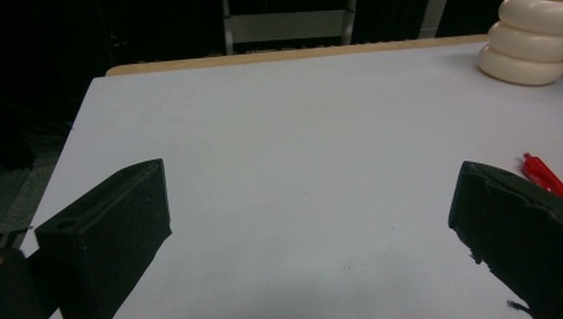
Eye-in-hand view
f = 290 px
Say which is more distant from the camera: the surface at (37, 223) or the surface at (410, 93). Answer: surface at (410, 93)
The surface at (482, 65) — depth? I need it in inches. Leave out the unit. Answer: 16.4
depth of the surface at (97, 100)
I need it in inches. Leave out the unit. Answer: 13.2
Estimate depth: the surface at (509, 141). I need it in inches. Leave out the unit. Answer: 11.1
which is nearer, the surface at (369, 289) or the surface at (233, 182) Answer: surface at (369, 289)
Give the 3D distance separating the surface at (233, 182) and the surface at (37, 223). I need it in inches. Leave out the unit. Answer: 5.4
